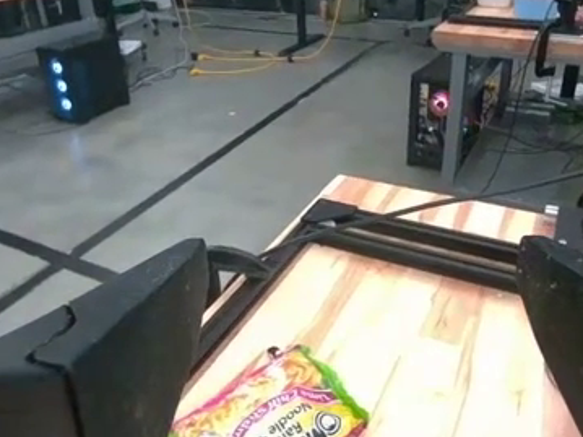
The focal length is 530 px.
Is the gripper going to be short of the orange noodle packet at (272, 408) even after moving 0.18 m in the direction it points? Yes.
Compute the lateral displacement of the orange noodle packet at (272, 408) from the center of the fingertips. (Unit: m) left 0.053
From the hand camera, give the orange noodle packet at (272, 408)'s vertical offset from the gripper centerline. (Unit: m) down 0.277
